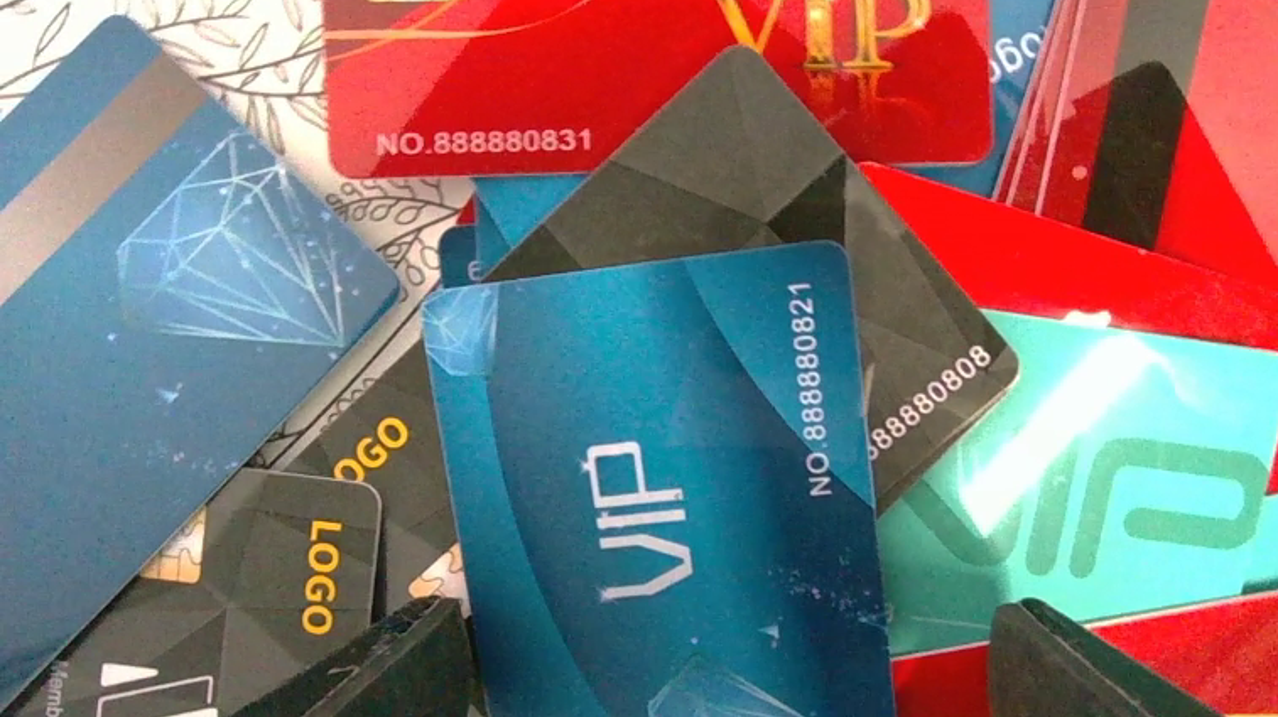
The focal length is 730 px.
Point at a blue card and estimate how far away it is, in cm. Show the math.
Position in the image: (649, 383)
Edges: (467, 557), (871, 507)
Apparent size = sqrt((871 - 467)^2 + (557 - 507)^2) = 407 px
Physical size ≈ 4.7 cm
Depth = focal length * physical size / apparent size = 730 * 4.7 / 407 = 8.4 cm
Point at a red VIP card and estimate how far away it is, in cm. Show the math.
Position in the image: (503, 71)
Edges: (330, 74), (988, 74)
Apparent size = 988 - 330 = 658 px
Physical size ≈ 8.5 cm
Depth = focal length * physical size / apparent size = 730 * 8.5 / 658 = 9.4 cm
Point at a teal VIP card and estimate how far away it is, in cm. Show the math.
Position in the image: (1086, 506)
Edges: (922, 479), (1255, 527)
Apparent size = sqrt((1255 - 922)^2 + (527 - 479)^2) = 336 px
Physical size ≈ 4.6 cm
Depth = focal length * physical size / apparent size = 730 * 4.6 / 336 = 10.0 cm
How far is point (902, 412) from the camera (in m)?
0.089
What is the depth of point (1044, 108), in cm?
9.6
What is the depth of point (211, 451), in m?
0.095
